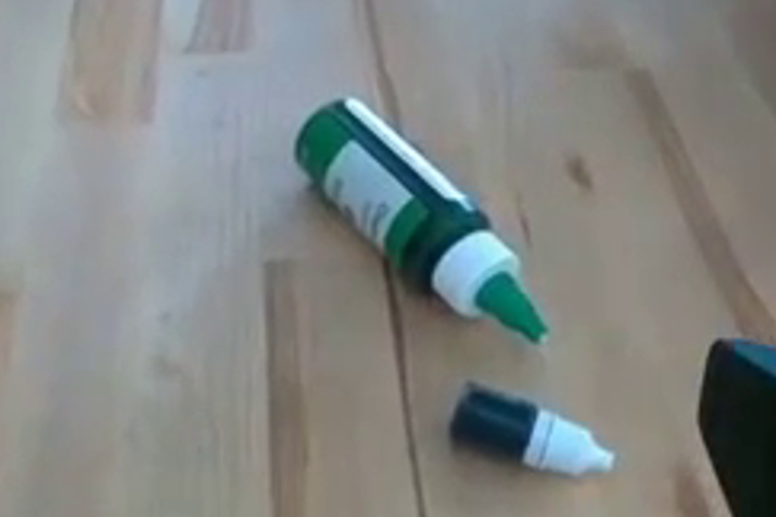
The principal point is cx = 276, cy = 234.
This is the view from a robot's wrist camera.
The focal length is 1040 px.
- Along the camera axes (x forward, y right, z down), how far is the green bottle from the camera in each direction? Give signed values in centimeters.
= [36.5, 3.9, -1.5]
